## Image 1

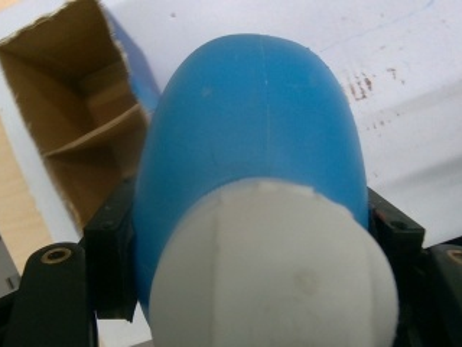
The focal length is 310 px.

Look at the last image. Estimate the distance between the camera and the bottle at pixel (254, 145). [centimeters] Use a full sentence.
The bottle at pixel (254, 145) lies at roughly 6.6 centimeters from the camera.
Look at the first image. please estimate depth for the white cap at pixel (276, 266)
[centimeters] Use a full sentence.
Measured from the camera, the white cap at pixel (276, 266) is 5.1 centimeters away.
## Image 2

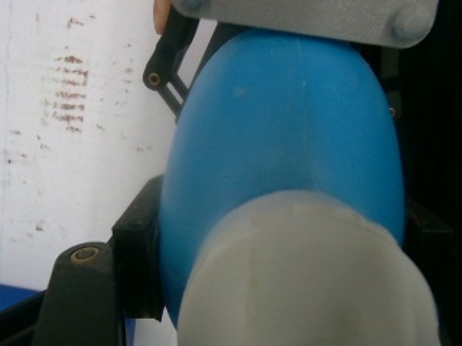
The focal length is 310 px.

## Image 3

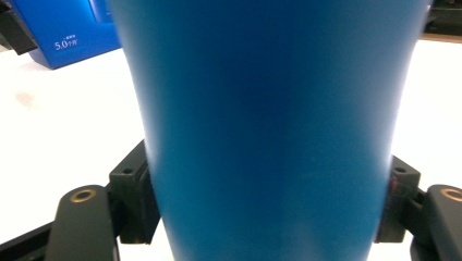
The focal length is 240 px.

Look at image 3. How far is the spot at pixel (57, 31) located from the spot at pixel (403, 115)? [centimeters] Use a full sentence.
In the real scene, the spot at pixel (57, 31) and the spot at pixel (403, 115) are separated by 46.2 centimeters, point to point.
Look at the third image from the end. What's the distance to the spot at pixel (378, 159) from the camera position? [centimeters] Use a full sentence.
Along the camera's viewing axis, the spot at pixel (378, 159) is 43.4 centimeters out.
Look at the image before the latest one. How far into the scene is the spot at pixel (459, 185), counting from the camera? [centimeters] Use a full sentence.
From where the picture was taken, the spot at pixel (459, 185) is about 34.9 centimeters away.
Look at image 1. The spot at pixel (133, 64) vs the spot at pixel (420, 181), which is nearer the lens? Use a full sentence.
Comparing how far the spot at pixel (133, 64) and the spot at pixel (420, 181) are from the camera, the nearer is the spot at pixel (133, 64).
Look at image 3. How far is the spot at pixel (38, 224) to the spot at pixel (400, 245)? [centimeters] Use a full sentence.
A straight line from the spot at pixel (38, 224) to the spot at pixel (400, 245) would be 19.1 centimeters long.
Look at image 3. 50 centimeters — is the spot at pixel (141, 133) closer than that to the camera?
yes
